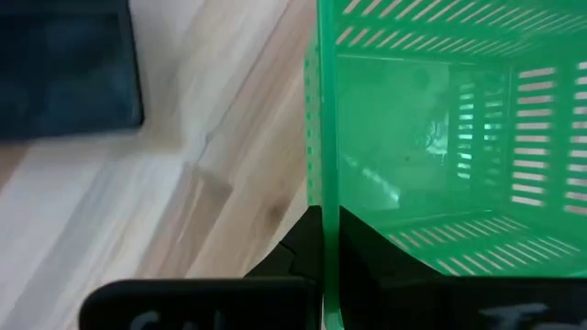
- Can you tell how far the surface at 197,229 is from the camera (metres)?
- Looks like 0.218 metres.
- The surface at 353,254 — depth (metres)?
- Around 0.072 metres.
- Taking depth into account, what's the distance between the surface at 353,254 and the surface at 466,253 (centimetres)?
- That's roughly 16.5 centimetres.
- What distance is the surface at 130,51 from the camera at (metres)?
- Its depth is about 0.210 metres.
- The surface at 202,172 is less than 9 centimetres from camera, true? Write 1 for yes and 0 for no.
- 0
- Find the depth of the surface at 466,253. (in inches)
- It's about 7.8 inches away.
